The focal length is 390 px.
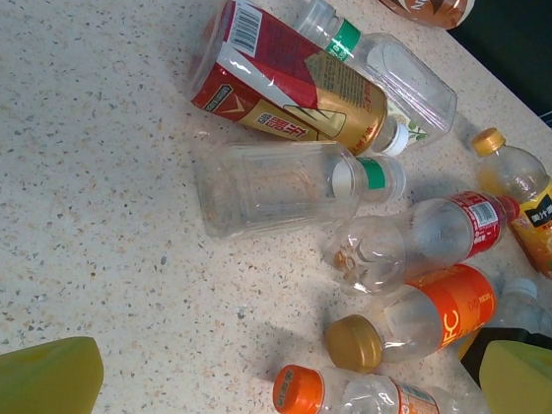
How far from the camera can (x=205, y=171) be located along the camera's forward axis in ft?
0.86

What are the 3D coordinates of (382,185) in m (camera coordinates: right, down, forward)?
(0.083, -0.016, 0.296)

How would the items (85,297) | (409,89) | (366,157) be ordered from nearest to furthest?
(85,297)
(366,157)
(409,89)

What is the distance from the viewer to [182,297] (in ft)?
0.81

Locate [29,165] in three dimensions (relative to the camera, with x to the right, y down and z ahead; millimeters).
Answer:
(-140, -24, 220)

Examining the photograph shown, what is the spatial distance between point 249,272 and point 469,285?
0.18 metres

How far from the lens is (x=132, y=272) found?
23.4cm

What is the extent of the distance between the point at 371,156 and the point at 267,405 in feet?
0.67

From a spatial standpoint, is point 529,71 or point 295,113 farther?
point 529,71

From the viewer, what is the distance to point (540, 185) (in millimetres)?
405

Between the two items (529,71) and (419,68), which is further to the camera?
(529,71)

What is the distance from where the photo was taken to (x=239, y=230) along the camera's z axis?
0.23 metres

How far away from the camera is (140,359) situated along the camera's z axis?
0.22 meters

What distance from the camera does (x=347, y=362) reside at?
0.26 m

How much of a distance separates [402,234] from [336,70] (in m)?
0.13

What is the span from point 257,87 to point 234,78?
0.02m

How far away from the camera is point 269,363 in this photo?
0.865ft
